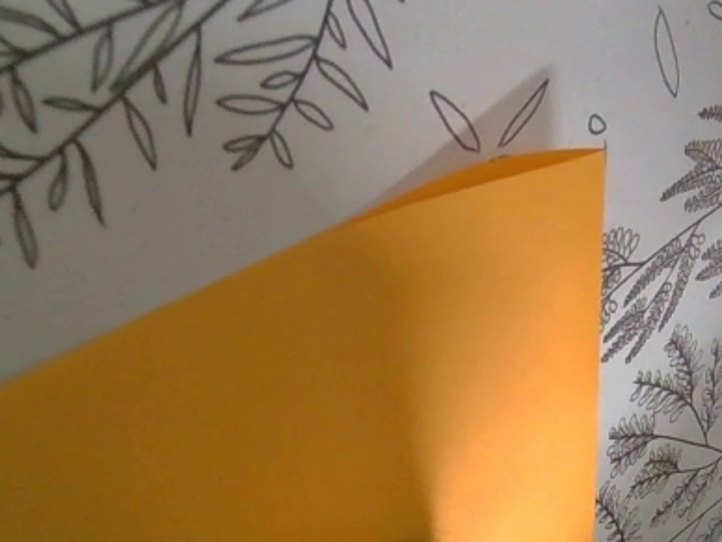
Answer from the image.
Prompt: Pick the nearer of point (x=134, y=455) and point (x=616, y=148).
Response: point (x=134, y=455)

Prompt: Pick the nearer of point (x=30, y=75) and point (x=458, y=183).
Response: point (x=30, y=75)

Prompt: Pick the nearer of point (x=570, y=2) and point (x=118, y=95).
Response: point (x=118, y=95)

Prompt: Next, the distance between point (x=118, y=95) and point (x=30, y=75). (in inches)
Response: around 0.2 in

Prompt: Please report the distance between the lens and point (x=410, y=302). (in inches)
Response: around 3.0 in

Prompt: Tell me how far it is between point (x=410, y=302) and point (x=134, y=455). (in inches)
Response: around 1.2 in

